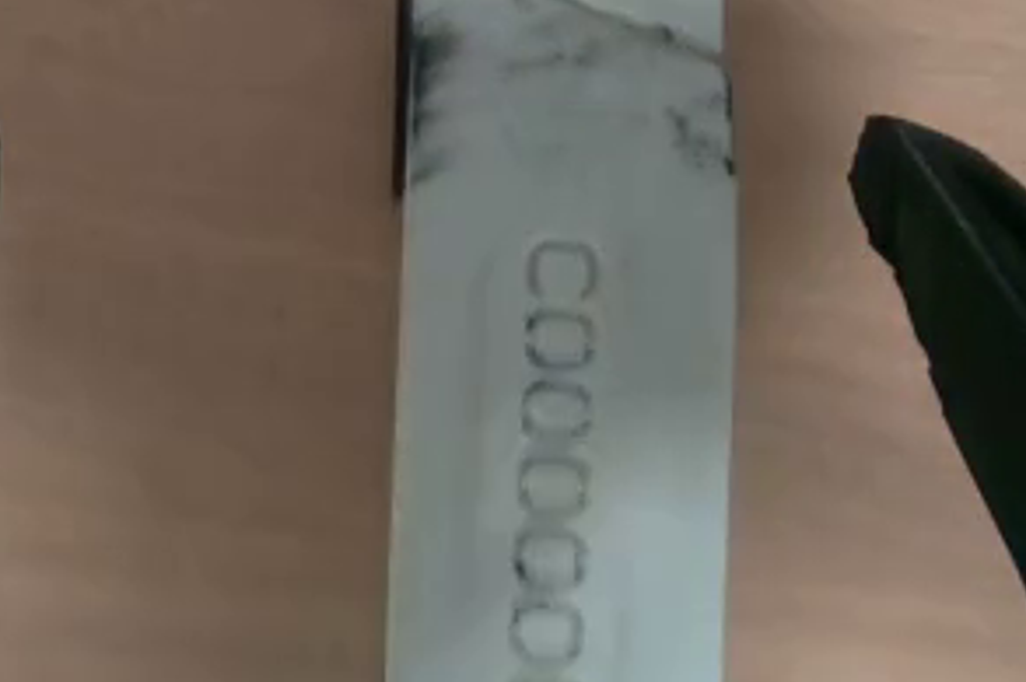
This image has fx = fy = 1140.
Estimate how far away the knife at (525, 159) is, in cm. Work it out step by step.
True size ≈ 4.5 cm
Opposite edges: (401, 154), (733, 168)
Size in pixels = √((733 - 401)² + (168 - 154)²) = 332 px
Depth = focal length · true size / size in pixels = 1140 · 4.5 / 332 = 15.5 cm
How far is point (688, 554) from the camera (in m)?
0.143
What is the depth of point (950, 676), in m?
0.152
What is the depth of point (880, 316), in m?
0.160
